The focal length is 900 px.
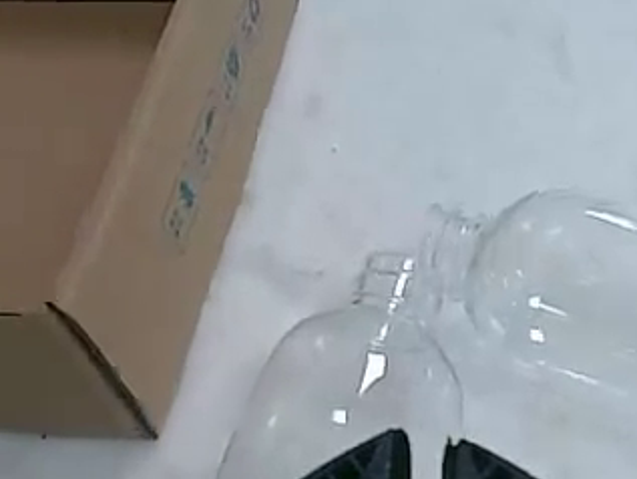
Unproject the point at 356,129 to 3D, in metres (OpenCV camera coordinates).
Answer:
(0.012, -0.033, 0.283)

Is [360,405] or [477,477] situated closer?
[477,477]

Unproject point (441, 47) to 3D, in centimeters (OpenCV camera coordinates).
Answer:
(4.1, -6.3, 30.4)

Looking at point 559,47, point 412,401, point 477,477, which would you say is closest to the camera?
point 477,477

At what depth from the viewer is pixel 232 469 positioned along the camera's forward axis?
0.685 ft

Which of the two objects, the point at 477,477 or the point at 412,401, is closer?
the point at 477,477

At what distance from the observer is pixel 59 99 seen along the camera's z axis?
0.31 m

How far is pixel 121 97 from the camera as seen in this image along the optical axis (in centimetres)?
30.4

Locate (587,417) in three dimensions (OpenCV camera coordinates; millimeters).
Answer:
(61, 40, 199)

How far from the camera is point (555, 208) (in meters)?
0.25

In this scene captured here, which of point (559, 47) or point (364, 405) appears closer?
point (364, 405)

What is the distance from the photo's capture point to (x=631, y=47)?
293 mm

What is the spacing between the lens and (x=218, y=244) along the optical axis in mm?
248

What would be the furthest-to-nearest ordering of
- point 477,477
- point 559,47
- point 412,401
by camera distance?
point 559,47, point 412,401, point 477,477

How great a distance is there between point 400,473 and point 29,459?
0.12 m

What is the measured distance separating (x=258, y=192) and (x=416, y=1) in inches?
3.89

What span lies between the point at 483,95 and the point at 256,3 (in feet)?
0.24

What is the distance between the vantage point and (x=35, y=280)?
253mm

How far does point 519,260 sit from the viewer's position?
0.24 m

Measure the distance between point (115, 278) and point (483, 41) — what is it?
0.16 m

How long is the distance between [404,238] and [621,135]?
76 millimetres

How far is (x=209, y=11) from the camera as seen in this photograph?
240mm

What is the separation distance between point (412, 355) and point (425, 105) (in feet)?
0.32
